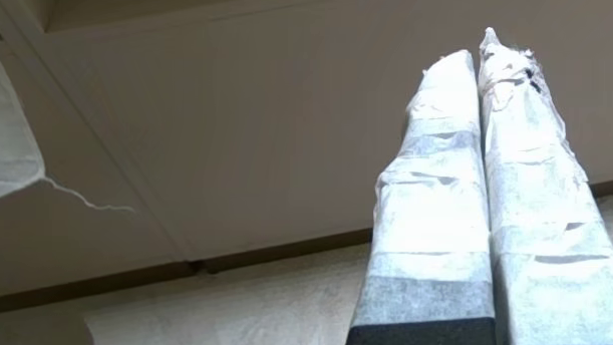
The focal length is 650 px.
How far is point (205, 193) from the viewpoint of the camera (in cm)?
68.3

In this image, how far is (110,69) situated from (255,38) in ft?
0.39

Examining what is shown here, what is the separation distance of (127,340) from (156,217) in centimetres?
17.9

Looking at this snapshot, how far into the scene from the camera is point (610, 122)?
63.3 cm

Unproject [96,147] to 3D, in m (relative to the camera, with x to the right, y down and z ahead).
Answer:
(-0.185, -0.024, 0.624)

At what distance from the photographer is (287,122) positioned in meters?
0.61

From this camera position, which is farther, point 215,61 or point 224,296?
point 224,296

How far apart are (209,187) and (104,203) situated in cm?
10.4

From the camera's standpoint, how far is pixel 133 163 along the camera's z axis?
0.64m

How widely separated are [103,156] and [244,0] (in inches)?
8.74

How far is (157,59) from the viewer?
21.35 inches

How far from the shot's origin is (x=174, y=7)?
511 millimetres

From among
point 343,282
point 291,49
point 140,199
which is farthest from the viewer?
point 343,282

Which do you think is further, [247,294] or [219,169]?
[247,294]

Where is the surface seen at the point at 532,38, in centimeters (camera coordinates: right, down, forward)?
(19.7, -11.7, 53.8)

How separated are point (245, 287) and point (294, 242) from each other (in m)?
0.08

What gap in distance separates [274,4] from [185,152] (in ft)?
0.63

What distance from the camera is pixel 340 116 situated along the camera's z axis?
1.984 feet

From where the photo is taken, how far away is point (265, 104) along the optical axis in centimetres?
58.8

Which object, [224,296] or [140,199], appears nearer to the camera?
[140,199]

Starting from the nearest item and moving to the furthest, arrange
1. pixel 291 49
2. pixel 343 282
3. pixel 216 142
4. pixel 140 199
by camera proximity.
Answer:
pixel 291 49 < pixel 216 142 < pixel 140 199 < pixel 343 282

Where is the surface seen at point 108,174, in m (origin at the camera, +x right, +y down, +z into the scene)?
(-0.182, -0.001, 0.654)

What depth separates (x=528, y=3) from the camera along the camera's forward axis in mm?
507
